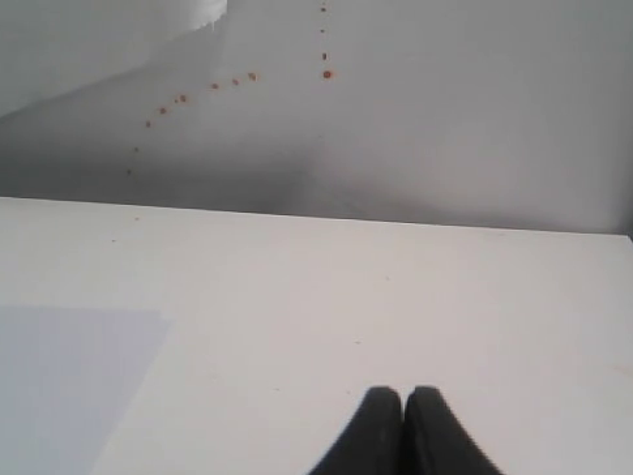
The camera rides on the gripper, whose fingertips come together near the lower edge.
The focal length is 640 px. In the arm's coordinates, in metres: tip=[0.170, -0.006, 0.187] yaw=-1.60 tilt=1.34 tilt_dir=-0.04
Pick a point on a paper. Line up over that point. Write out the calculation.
Paper: at (61, 372)
Where the gripper would land: below the image
Gap right in the image ≈ -0.217 m
Gap up in the image ≈ 0.267 m
Image right, in the arm's axes = (cos(yaw), sin(yaw)) = (cos(-1.60), sin(-1.60)) = (-0.029, -1.000)
Image up, in the arm's axes = (-sin(yaw), cos(yaw)) = (1.000, -0.029)
Move = gap right · image right + gap up · image up = -0.217 · (-0.029, -1.000) + 0.267 · (1.000, -0.029) = (0.273, 0.209) m
Goal = tip + move = (0.170, -0.006) + (0.273, 0.209) = (0.443, 0.203) m
Distance to move = √(0.273² + 0.209²) = 0.344 m
Lined up before the move (within 0.02 m)? 0.344 ≥ 0.02, so no
